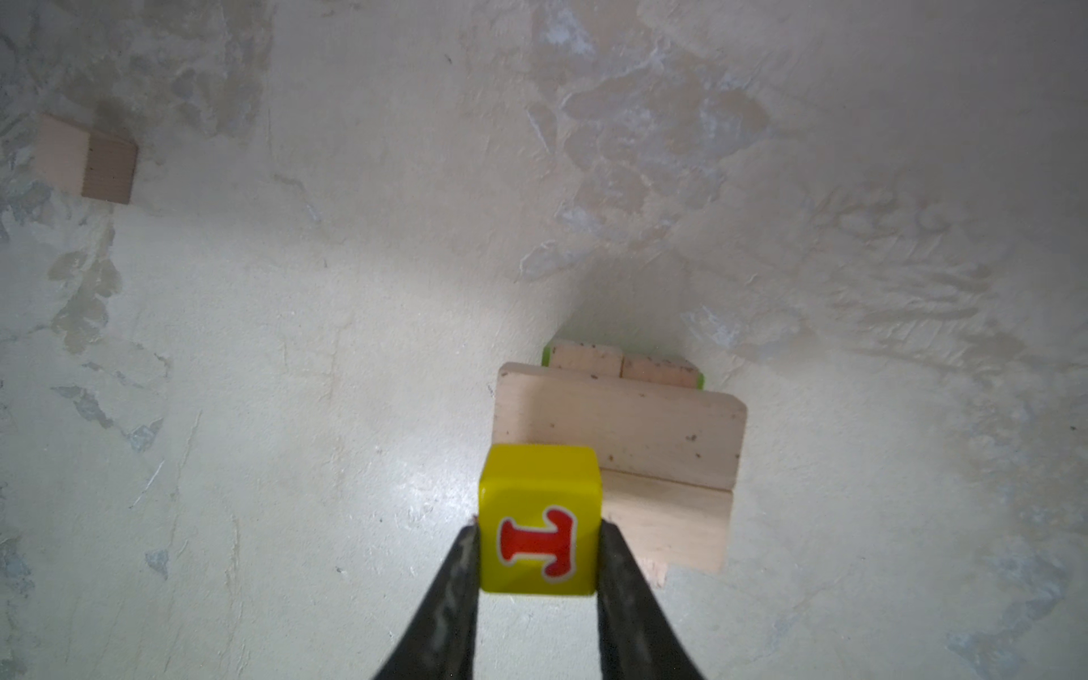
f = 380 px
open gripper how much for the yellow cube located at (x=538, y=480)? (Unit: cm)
2.8 centimeters.
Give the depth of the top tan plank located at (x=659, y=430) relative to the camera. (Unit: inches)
4.5 inches.
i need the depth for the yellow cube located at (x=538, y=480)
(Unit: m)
0.090 meters.
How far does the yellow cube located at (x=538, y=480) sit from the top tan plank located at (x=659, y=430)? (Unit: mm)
44 millimeters.
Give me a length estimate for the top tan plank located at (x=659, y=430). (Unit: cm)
7.5 centimeters.
